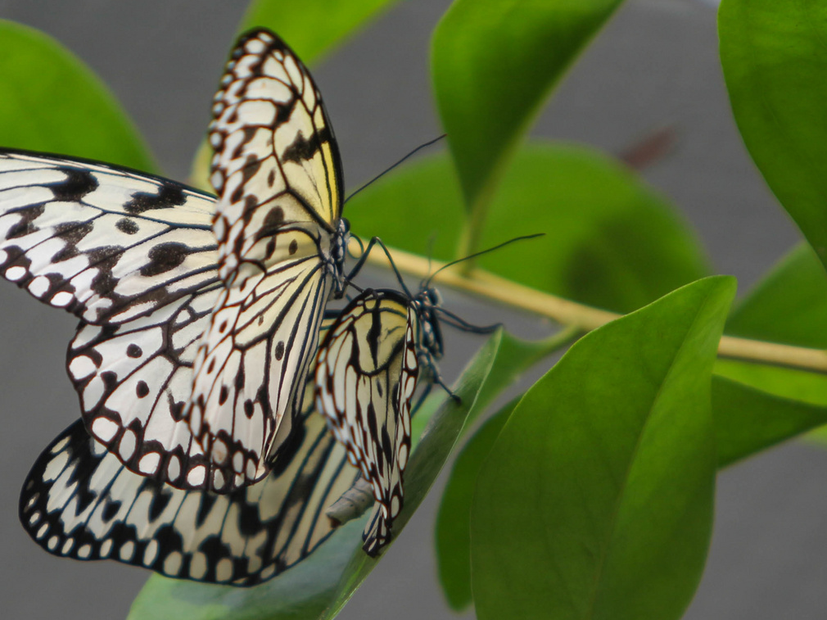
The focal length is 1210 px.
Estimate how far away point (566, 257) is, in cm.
37.1
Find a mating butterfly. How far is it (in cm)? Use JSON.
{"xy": [381, 386], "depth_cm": 24.7}
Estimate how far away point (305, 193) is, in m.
0.228
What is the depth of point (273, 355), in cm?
24.1
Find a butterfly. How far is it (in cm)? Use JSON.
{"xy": [265, 255], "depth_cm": 22.4}
